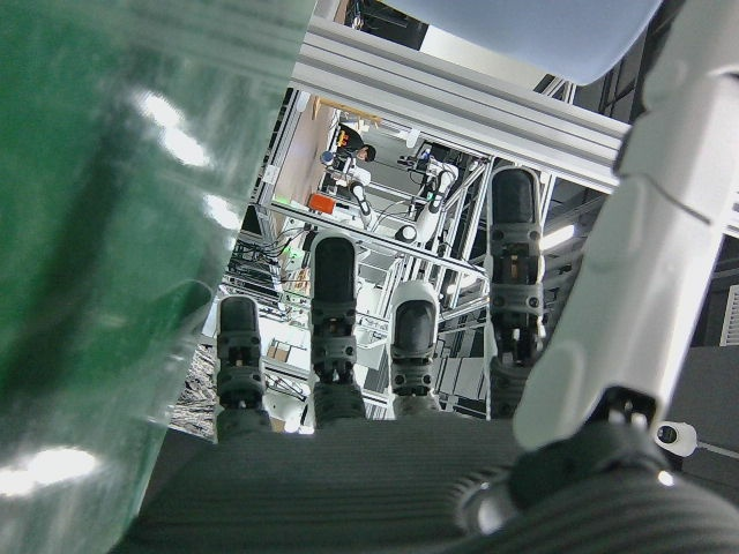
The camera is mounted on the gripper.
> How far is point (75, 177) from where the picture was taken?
4.1 in.
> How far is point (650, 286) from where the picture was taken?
5.8 in.
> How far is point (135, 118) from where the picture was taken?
4.6 in.
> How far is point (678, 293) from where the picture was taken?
5.8 in.
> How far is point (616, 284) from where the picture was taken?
5.9 in.
